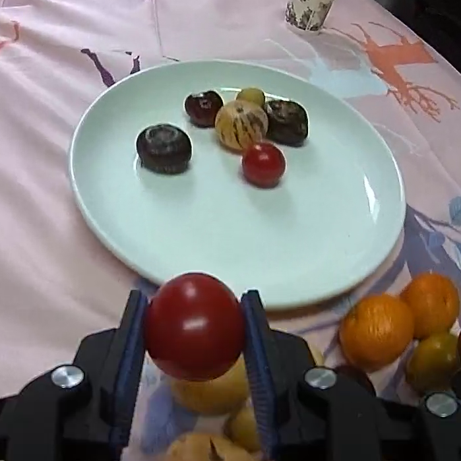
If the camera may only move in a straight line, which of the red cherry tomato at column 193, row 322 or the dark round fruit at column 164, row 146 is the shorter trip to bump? the red cherry tomato
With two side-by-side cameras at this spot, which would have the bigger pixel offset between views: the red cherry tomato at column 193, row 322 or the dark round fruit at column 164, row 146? the red cherry tomato
